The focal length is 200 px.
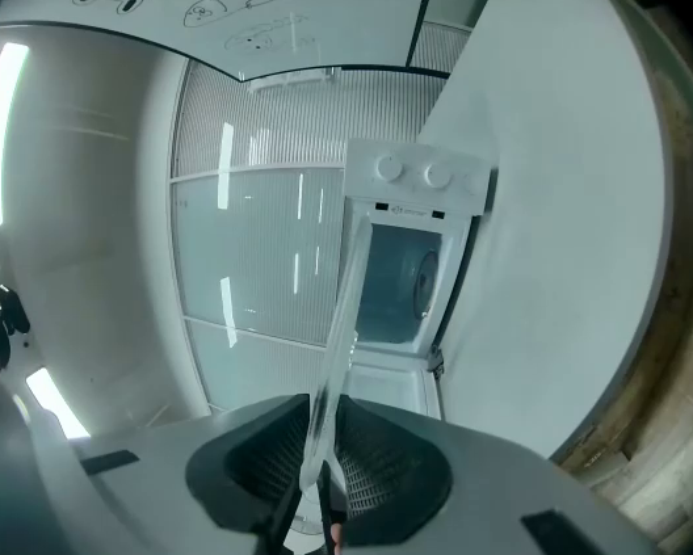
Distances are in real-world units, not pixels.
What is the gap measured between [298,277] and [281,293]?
166 millimetres

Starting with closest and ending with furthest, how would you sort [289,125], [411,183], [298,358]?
[411,183] → [289,125] → [298,358]

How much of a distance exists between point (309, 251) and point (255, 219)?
1.266 feet

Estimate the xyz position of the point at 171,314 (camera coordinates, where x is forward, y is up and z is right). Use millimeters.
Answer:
(1438, -315, -1663)

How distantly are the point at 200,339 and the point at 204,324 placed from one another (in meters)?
0.20

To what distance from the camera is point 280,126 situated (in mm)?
919

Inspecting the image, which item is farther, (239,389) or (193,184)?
(239,389)

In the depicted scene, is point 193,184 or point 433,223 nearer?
point 433,223

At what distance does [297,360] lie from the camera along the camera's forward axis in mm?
1326

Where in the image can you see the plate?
(341, 318)

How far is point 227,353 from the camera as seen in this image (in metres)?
1.42

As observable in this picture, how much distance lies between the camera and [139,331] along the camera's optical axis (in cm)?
144.8

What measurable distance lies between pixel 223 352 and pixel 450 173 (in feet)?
6.05

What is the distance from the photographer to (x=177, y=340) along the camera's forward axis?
1520 mm

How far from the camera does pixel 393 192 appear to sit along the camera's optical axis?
0.30m

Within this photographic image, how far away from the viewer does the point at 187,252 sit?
4.016 feet

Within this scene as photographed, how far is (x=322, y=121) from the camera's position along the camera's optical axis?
89.2 cm

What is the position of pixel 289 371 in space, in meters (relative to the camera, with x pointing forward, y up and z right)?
(1.364, -0.723, -0.429)
